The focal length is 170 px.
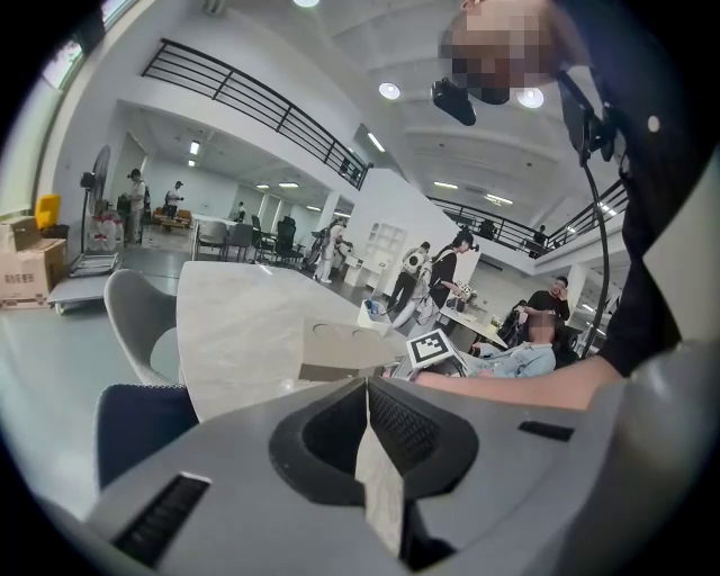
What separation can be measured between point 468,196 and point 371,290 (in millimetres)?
6368

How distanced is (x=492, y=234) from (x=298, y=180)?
20.325 ft

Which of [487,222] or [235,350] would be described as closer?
[235,350]

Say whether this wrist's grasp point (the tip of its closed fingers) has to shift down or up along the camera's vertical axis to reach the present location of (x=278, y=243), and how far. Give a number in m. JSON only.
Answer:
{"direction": "up", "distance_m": 1.037}

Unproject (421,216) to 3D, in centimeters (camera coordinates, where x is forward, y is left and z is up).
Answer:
(391.7, -140.1, 185.0)

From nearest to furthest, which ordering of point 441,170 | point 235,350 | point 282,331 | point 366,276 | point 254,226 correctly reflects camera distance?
point 235,350, point 282,331, point 254,226, point 366,276, point 441,170

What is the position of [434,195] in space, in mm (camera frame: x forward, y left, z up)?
(7343, -3422, 4698)

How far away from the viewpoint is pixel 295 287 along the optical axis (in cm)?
78.0

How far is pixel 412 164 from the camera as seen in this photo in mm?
6183

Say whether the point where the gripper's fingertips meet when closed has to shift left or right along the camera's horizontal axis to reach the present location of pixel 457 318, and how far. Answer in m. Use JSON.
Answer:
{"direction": "right", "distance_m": 0.863}

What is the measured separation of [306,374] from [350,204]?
5774 millimetres

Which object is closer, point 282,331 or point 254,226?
point 282,331

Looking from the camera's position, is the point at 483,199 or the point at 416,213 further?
the point at 483,199

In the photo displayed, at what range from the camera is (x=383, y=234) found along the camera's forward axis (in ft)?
14.53

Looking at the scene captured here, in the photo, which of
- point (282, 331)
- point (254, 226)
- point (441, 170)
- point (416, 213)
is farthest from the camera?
point (441, 170)

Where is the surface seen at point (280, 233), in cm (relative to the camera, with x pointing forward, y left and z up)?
(326.3, 179.0, 120.9)

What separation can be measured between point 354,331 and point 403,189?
4.75 meters

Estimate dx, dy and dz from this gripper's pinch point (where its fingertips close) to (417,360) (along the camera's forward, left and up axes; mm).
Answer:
(129, -72, -53)

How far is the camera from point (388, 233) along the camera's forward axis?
435.5 centimetres

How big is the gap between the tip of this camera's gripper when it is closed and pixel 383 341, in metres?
0.38

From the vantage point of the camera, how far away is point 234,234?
7.503 ft

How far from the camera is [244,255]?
2.75m

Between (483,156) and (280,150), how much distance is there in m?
6.16

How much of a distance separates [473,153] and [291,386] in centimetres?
735.3

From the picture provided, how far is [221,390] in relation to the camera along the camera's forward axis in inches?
8.04

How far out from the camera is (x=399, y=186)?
13.691 ft

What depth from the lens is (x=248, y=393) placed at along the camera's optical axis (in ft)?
0.75
